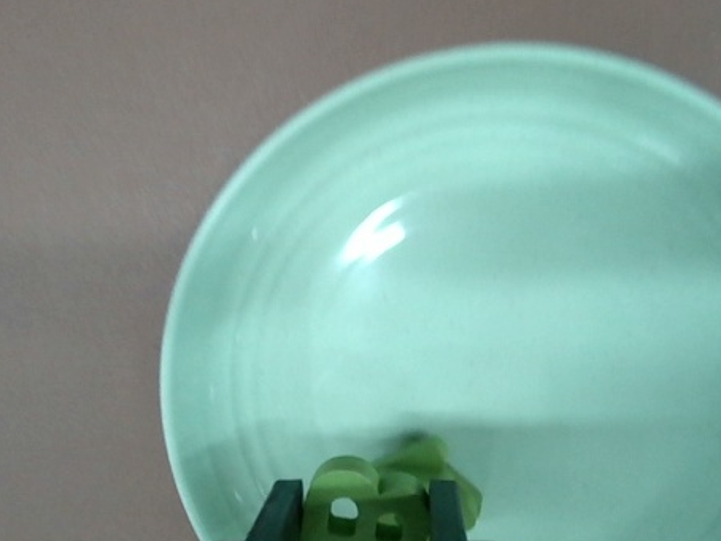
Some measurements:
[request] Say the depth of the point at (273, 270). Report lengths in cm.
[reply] 19.4 centimetres.
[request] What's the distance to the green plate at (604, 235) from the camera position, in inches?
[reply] 7.0 inches.
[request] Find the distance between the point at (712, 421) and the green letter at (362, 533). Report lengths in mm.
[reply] 109 millimetres.
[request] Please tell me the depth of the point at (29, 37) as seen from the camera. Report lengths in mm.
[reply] 215 millimetres.
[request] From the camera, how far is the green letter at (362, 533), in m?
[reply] 0.153 metres.
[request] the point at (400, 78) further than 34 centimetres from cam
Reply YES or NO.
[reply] NO.
